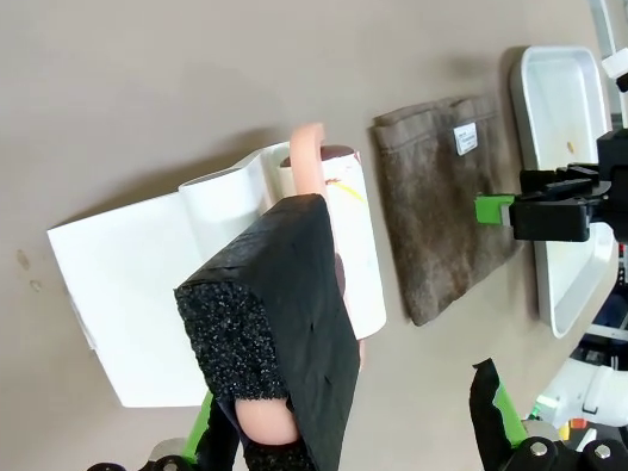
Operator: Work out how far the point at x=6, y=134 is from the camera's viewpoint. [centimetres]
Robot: about 16.7 centimetres
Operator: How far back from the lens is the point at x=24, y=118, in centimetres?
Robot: about 17.1 centimetres
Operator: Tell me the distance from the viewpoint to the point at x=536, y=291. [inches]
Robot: about 19.1 inches
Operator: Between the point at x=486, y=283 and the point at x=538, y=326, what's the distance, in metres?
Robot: about 0.163 metres
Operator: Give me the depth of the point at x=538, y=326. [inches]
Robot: about 19.7 inches
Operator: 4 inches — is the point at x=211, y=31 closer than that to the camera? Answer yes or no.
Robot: no
